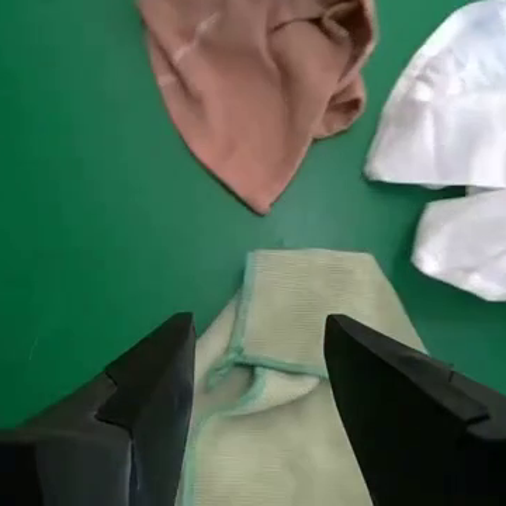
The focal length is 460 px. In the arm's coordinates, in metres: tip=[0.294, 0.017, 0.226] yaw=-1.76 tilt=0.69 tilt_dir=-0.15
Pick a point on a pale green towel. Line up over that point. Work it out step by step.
Pale green towel: at (288, 380)
Where the gripper would land: (247, 381)
Offset right in the picture ≈ 0.025 m
Offset up in the picture ≈ 0.000 m
Picture right, in the arm's axes = (cos(yaw), sin(yaw)) = (cos(-1.76), sin(-1.76)) = (-0.188, -0.982)
Picture up, in the arm's axes = (-sin(yaw), cos(yaw)) = (0.982, -0.188)
Move = offset right * picture right + offset up * picture up = 0.025 * (-0.188, -0.982) + 0.000 * (0.982, -0.188) = (-0.005, -0.025) m
New position = tip + move = (0.294, 0.017) + (-0.005, -0.025) = (0.289, -0.008) m
Length of the move = sqrt((-0.005)^2 + (-0.025)^2) = 0.025 m
Lined up to begin with (within 0.02 m)? 0.025 >= 0.02, so no
